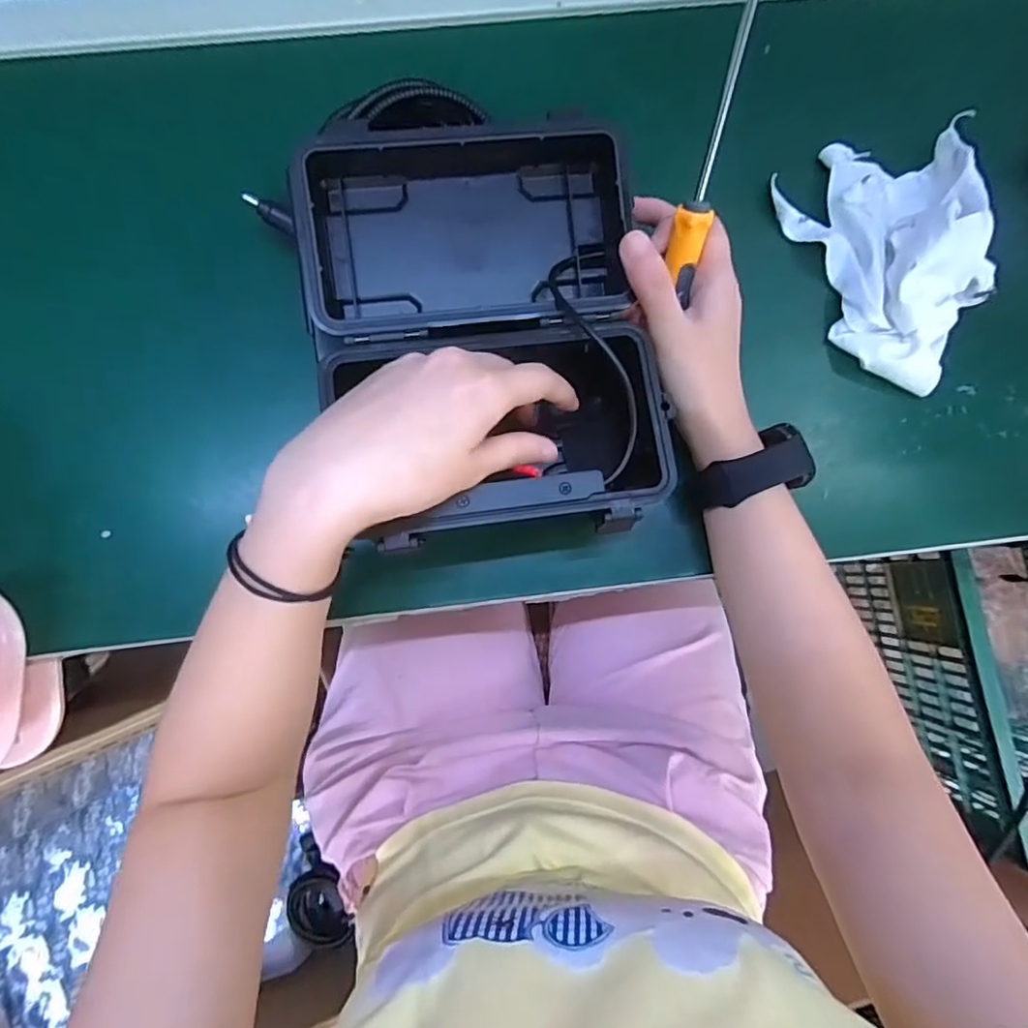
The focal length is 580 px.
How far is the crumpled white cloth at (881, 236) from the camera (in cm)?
38.7
